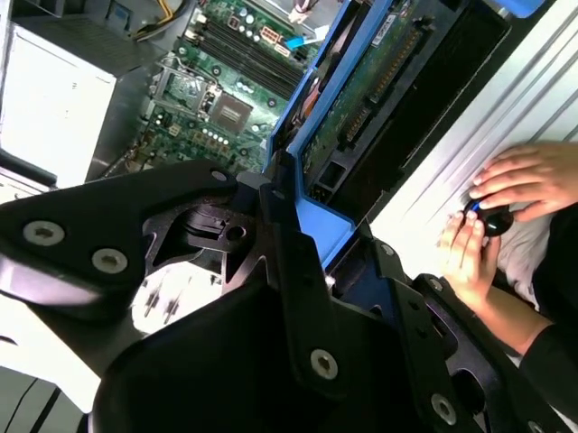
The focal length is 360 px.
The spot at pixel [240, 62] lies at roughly 410 millimeters from the camera.
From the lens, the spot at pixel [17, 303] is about 63 millimeters away.
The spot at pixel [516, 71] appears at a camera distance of 439 millimeters.
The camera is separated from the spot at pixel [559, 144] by 473 millimeters.
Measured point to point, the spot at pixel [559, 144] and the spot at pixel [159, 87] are 519 millimeters apart.
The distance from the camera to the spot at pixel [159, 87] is 409 millimeters.
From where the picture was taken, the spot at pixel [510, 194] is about 465 millimeters away.
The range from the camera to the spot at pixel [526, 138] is 483 millimeters.
